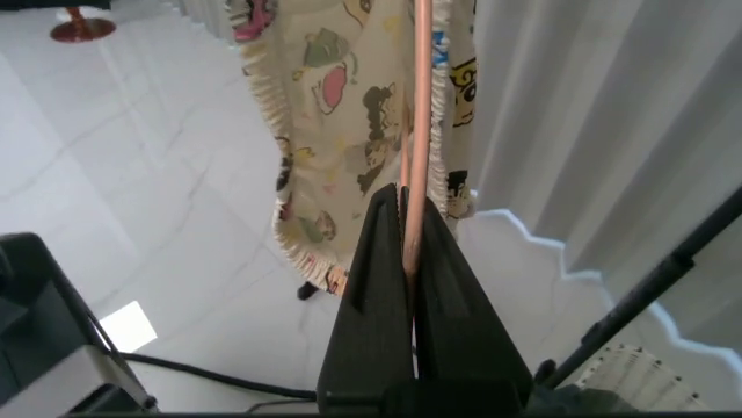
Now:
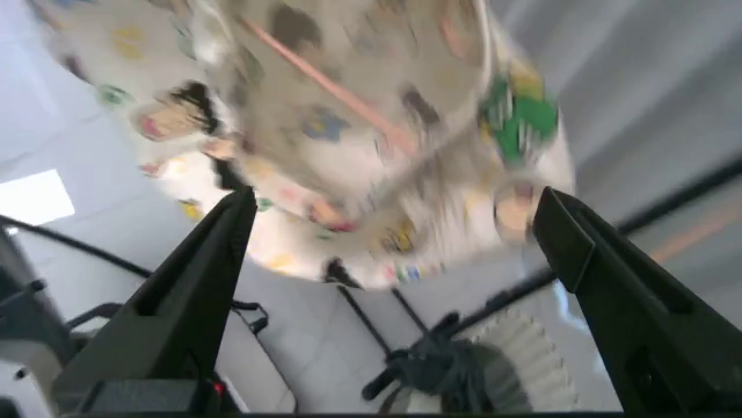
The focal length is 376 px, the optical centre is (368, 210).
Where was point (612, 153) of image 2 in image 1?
[666, 154]
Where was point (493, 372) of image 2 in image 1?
out of view
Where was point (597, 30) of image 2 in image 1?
[605, 45]
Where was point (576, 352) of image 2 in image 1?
[709, 381]
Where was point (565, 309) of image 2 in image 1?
[674, 332]
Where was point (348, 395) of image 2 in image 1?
out of view
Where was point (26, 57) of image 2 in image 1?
[106, 207]
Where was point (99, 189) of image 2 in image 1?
[177, 309]
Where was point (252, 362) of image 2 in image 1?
out of view
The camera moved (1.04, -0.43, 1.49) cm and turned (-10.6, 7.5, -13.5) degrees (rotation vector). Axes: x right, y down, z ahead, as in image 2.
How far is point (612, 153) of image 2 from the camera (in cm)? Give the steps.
In image 1: (666, 154)
Lens distortion: small
Corrected for the turn = (666, 154) rotated by (10.6, -7.5, 13.5) degrees = (612, 152)
Parallax in y = 152 - 153 = -1 px, too small to triangulate
Estimated depth ≈ 101.5 cm
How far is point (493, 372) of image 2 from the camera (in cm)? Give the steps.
In image 1: out of view, so can't triangulate
Estimated depth ≈ 94.4 cm
